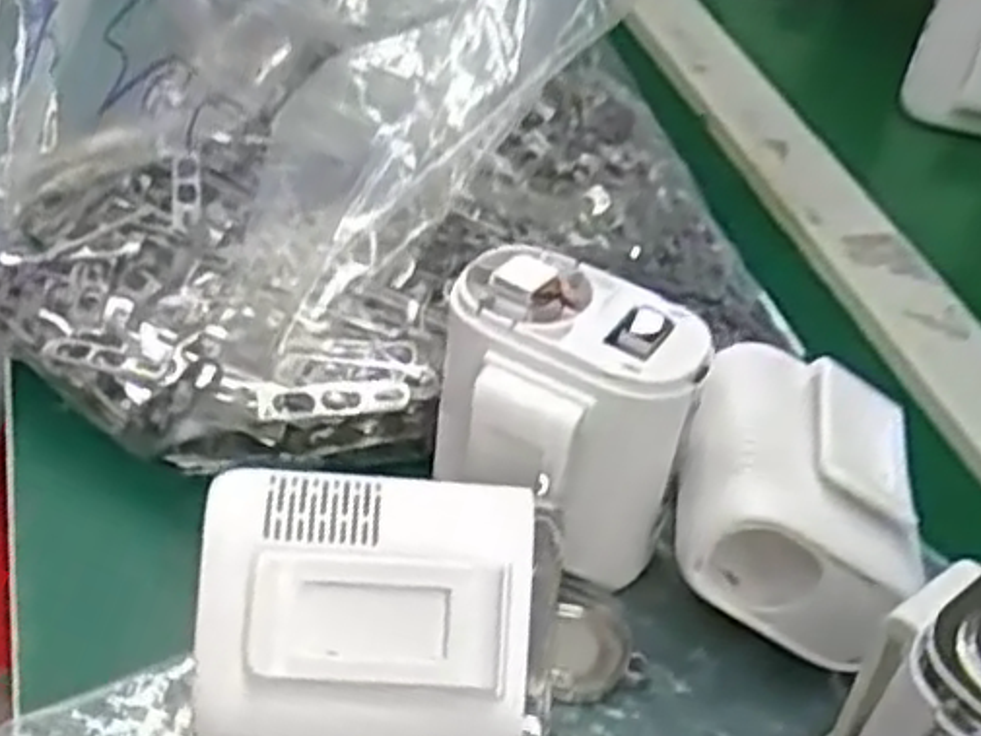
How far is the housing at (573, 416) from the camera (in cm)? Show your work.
Endpoints: (651, 292), (567, 572)
Physical size ≈ 7.8 cm
Apparent size = sqrt((651 - 567)^2 + (572 - 292)^2) = 292 px
Focal length ≈ 1210 px
Distance from the camera = focal length * physical size / apparent size = 1210 * 7.8 / 292 = 32.3 cm
